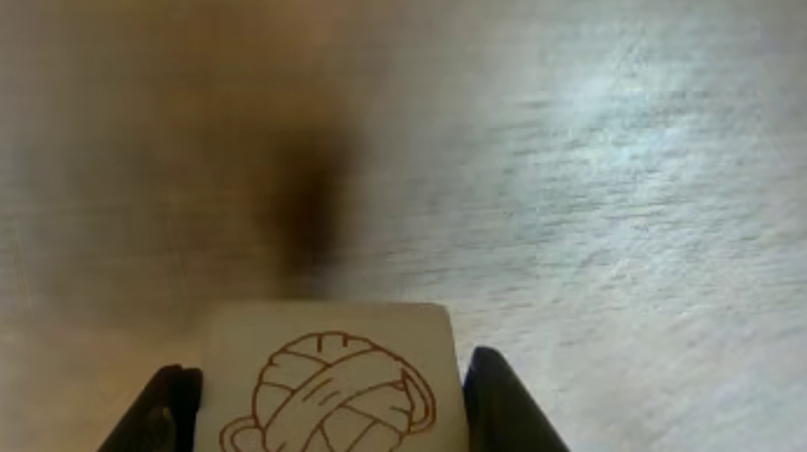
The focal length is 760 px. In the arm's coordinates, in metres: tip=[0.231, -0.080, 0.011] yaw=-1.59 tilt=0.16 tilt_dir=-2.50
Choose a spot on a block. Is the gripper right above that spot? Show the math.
Block: at (330, 432)
Spot straight below the gripper: (291, 273)
Gap right in the picture ≈ 0.001 m
Gap up in the picture ≈ 0.013 m (measured parallel to the ground, though from here the point appears below the landing spot)
Picture right, in the arm's axes = (cos(yaw), sin(yaw)) = (cos(-1.59), sin(-1.59)) = (-0.019, -1.000)
Picture up, in the arm's axes = (-sin(yaw), cos(yaw)) = (1.000, -0.019)
Move = gap right × picture right + gap up × picture up = 0.001 × (-0.019, -1.000) + 0.013 × (1.000, -0.019) = (0.013, -0.001) m
Target = tip + move = (0.231, -0.080) + (0.013, -0.001) = (0.244, -0.081) m
Length of the move = √(0.013² + (-0.001)²) = 0.013 m
Lined up (within 0.02 m)? 0.013 < 0.02, so yes
